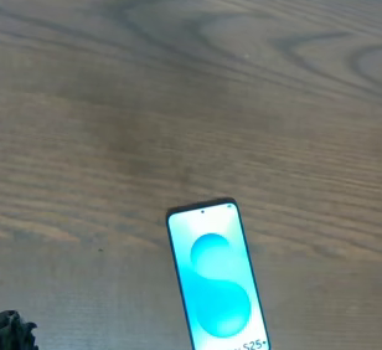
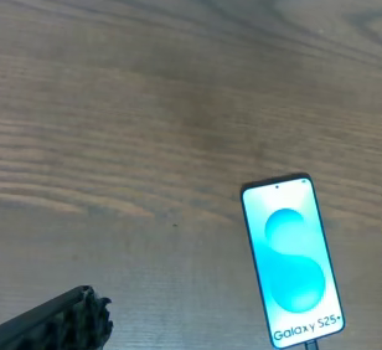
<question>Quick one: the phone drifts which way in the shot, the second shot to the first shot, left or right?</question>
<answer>Left</answer>
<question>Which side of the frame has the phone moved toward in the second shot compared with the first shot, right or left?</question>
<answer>Right</answer>
